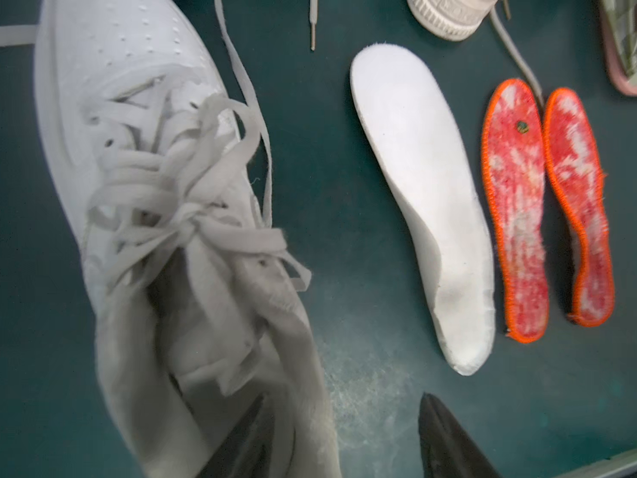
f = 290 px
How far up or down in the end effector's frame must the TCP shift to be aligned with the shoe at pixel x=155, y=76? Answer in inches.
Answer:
Shift 3.8 in up.
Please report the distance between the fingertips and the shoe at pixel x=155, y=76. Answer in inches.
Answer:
Around 6.6 in, I'd say.
